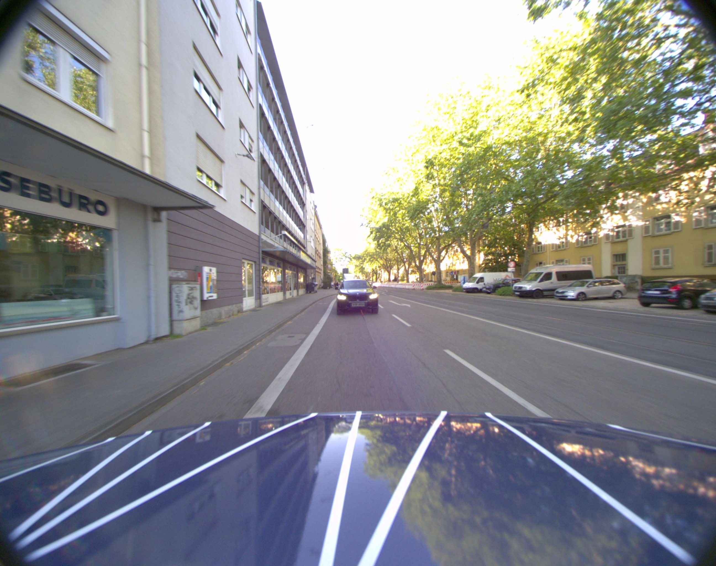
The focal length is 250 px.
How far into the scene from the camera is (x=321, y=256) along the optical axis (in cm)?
5658

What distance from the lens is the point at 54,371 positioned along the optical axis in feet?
13.7

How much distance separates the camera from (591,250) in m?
28.7

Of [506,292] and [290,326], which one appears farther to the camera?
[506,292]

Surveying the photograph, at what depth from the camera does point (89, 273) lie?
18.7 ft

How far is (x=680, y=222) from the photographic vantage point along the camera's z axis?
69.0ft

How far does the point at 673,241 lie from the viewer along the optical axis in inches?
849

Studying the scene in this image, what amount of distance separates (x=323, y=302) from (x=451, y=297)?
10.8 metres

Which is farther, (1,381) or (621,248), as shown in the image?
(621,248)

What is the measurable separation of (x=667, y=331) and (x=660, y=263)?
79.2ft

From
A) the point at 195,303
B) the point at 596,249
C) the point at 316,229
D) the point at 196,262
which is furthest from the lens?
the point at 316,229

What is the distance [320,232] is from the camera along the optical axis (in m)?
57.6

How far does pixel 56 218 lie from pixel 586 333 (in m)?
11.9

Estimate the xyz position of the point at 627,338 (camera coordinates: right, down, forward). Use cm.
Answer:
(672, 132, 630)

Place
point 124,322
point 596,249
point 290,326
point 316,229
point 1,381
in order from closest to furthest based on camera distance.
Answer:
point 1,381, point 124,322, point 290,326, point 596,249, point 316,229

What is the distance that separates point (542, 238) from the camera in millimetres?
35585

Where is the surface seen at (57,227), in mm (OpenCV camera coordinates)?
(-5083, -980, 4225)

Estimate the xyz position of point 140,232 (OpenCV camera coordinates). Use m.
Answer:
(-4.85, -1.19, 5.57)

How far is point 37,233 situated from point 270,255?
33.6 feet

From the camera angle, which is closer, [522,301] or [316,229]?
[522,301]

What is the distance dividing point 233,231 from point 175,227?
12.4ft

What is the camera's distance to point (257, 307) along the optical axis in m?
13.3

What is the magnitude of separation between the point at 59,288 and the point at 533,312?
53.0ft
